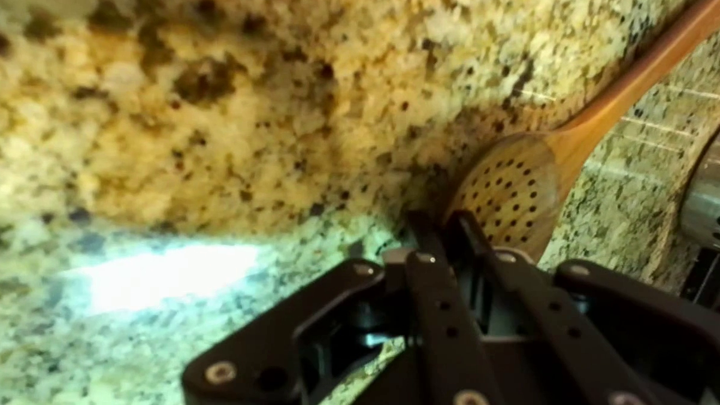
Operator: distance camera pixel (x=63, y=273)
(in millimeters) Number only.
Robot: 110
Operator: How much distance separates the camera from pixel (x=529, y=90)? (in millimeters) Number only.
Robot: 184
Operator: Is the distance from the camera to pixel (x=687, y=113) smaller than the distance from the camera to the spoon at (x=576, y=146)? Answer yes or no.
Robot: no
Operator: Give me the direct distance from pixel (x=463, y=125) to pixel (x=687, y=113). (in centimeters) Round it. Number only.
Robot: 20
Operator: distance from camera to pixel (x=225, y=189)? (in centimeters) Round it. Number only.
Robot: 13
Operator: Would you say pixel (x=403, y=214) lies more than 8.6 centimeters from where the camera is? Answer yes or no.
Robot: yes
